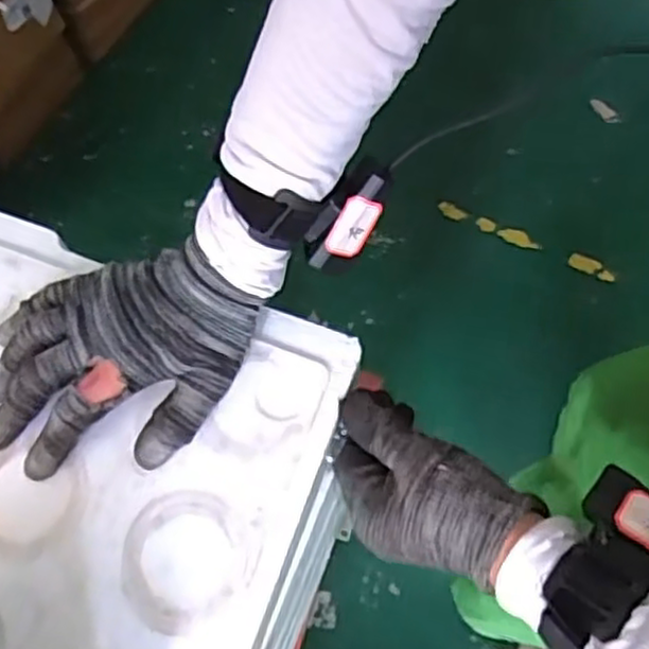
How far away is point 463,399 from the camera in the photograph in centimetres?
151.9

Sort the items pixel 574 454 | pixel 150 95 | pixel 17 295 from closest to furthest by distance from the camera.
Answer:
pixel 17 295
pixel 574 454
pixel 150 95

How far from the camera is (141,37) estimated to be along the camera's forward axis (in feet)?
5.757

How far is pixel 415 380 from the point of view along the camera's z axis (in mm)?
1513

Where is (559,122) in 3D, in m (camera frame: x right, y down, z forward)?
(0.539, -0.466, 1.664)

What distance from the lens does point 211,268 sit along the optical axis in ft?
1.347

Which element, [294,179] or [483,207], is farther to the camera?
[483,207]

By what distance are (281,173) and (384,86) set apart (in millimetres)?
68

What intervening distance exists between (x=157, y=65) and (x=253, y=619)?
5.282 ft

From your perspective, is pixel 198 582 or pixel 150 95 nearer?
pixel 198 582

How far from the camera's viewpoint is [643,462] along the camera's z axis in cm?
47.3

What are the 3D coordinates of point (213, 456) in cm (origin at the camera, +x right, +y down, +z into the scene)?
(-6.1, 7.0, 42.3)

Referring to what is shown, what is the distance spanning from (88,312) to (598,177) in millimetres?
1455

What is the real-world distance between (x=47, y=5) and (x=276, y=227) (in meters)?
1.341

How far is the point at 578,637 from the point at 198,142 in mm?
1461

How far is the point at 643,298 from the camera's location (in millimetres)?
1493

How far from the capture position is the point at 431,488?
0.390 m

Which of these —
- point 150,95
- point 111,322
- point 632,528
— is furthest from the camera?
point 150,95

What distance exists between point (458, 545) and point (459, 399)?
116.0 centimetres

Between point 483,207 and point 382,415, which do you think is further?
point 483,207

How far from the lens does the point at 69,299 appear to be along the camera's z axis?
1.390 feet

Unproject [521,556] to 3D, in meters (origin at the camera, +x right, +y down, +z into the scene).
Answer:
(0.090, 0.104, 0.361)

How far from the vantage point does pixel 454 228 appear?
154.3 centimetres
